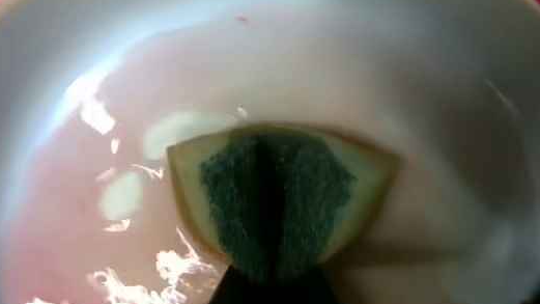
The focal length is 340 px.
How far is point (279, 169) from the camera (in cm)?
9.0
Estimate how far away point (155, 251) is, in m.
0.10
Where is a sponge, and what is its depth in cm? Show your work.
Location: (281, 186)
Edge pixels: (184, 220), (393, 178)
Size in pixels = sqrt((393 - 184)^2 + (220 - 178)^2) = 213 px
Physical size ≈ 6.1 cm
Depth = focal length * physical size / size in pixels = 340 * 6.1 / 213 = 9.7 cm
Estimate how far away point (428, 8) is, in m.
0.09
